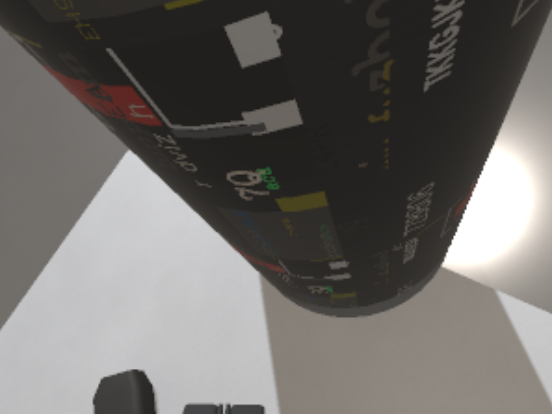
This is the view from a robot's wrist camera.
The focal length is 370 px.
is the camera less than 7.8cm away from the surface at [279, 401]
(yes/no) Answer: No
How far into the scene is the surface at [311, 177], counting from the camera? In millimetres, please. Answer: 43mm
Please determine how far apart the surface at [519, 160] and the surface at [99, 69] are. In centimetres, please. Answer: 13.4cm
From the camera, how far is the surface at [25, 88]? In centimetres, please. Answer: 23.0cm
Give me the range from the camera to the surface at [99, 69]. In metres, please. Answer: 0.032m
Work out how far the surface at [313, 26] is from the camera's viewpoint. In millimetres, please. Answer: 27mm
